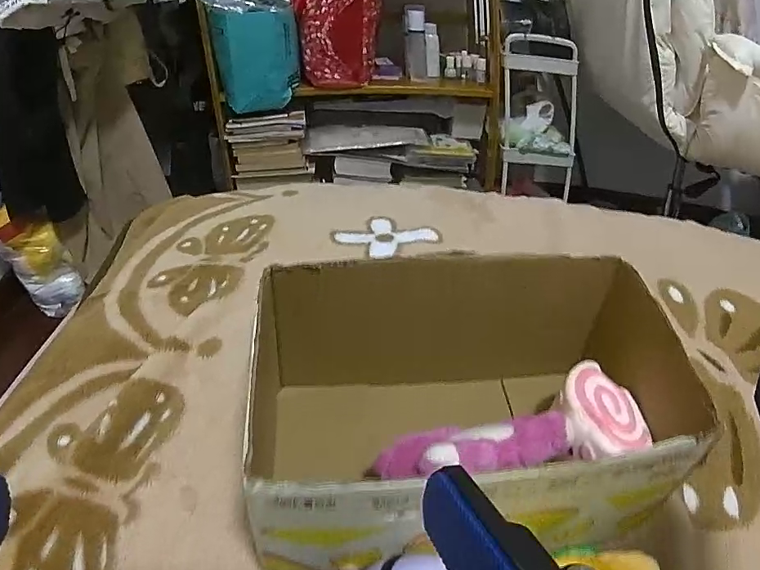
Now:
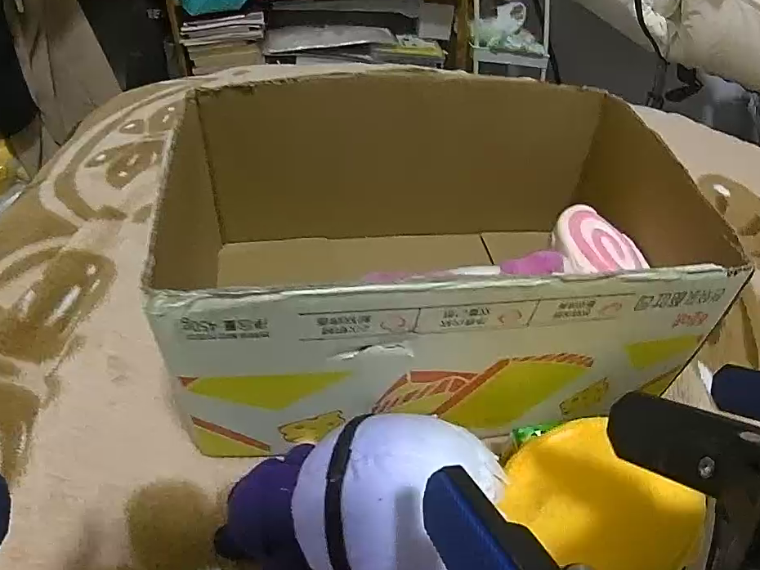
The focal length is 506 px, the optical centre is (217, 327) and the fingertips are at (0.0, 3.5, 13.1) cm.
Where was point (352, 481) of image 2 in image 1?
out of view
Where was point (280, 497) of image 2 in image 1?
out of view
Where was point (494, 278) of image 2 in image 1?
[504, 454]
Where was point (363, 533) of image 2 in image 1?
out of view
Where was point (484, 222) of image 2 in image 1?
[505, 367]
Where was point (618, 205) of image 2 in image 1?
[621, 358]
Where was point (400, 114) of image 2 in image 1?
[441, 291]
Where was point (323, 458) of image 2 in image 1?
out of view
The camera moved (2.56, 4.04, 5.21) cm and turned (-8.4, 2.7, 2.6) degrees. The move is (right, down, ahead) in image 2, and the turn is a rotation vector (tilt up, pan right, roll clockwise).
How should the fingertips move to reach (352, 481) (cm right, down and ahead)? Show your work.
In image 1: out of view, so can't triangulate
Estimated depth ≈ 14.6 cm
Right of the camera ≈ 4.1 cm
Down from the camera ≈ 4.7 cm
From the fingertips = (right, down, depth) − fingertips = (4.1, 4.7, 14.6) − (0.0, 3.5, 13.1) = (4.1, 1.2, 1.5) cm
Between the fingers? maybe
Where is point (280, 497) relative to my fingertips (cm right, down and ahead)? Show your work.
In image 1: out of view, so can't triangulate
Estimated depth ≈ 17.4 cm
Right of the camera ≈ 2.3 cm
Down from the camera ≈ 6.1 cm
From the fingertips = (right, down, depth) − fingertips = (2.3, 6.1, 17.4) − (0.0, 3.5, 13.1) = (2.3, 2.6, 4.3) cm
Between the fingers? no
